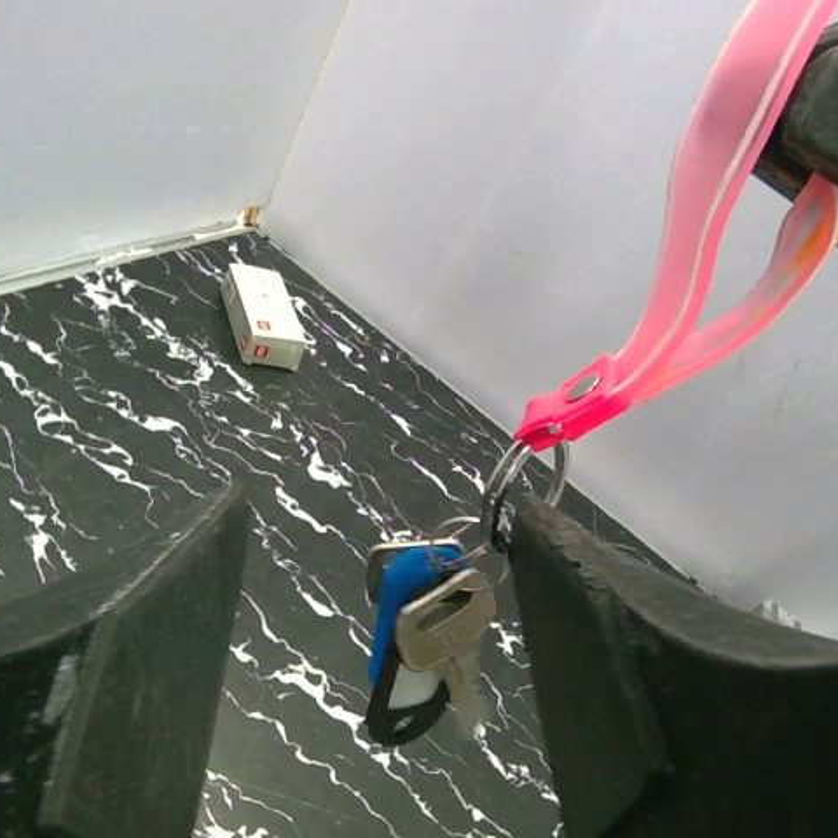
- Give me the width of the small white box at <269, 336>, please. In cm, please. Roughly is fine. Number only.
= 6
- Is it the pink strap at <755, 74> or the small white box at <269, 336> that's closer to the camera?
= pink strap
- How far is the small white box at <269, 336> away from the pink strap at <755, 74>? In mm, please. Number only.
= 548
